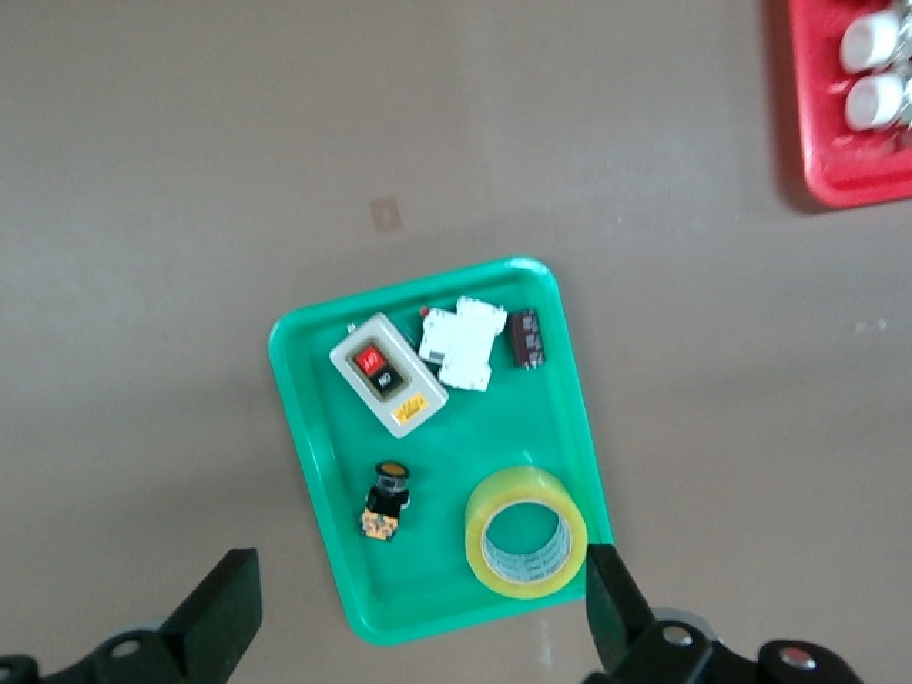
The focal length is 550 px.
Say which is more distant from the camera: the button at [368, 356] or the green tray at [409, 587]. green tray
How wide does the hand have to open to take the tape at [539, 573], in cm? 10.8
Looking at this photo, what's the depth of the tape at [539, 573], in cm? 51.1
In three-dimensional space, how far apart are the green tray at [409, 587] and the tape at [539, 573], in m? 0.133
